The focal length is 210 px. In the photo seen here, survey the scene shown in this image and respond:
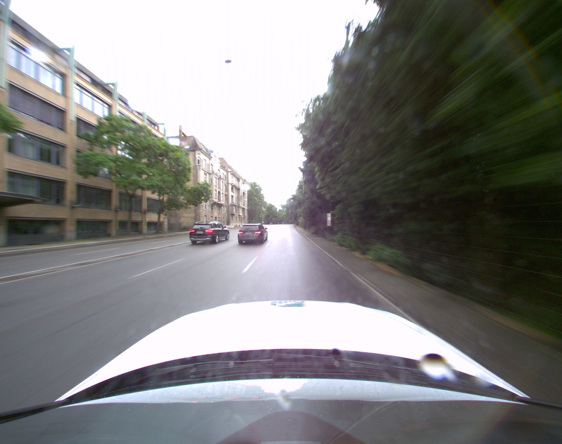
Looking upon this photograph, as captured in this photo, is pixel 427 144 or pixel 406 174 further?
pixel 406 174

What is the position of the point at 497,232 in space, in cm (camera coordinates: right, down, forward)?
(311, 16, 307)

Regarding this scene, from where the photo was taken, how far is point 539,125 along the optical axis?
1766 mm

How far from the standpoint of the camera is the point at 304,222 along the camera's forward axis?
3880 cm

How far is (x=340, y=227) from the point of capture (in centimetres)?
1181

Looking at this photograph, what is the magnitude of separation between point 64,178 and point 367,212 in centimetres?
3260

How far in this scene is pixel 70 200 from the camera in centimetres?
2402

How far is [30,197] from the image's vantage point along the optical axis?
17.8 metres

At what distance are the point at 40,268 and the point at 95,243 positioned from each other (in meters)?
14.0

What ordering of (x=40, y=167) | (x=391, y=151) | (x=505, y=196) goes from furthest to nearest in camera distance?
(x=40, y=167)
(x=391, y=151)
(x=505, y=196)

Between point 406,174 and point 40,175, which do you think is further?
point 40,175

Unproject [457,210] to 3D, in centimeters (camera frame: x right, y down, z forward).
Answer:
(314, -19, 383)

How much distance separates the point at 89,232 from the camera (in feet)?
89.1

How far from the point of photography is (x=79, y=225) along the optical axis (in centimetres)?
2624

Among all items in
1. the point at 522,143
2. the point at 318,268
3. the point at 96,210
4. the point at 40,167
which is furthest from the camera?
the point at 96,210

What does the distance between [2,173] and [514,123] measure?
3162cm

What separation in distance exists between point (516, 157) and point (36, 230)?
1493 inches

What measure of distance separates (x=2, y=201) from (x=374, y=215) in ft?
91.1

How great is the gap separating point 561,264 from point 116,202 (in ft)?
129

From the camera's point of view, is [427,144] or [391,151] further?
[391,151]

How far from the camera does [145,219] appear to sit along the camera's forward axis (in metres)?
36.2

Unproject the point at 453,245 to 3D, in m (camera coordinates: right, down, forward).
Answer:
(3.74, 0.55, 4.66)

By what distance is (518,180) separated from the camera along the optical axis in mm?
1827
